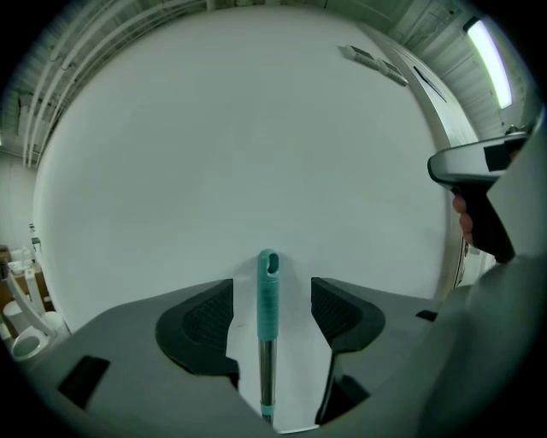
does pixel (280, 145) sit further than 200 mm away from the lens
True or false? false
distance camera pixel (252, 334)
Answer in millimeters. 149 mm
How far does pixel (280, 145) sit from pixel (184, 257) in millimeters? 197 mm
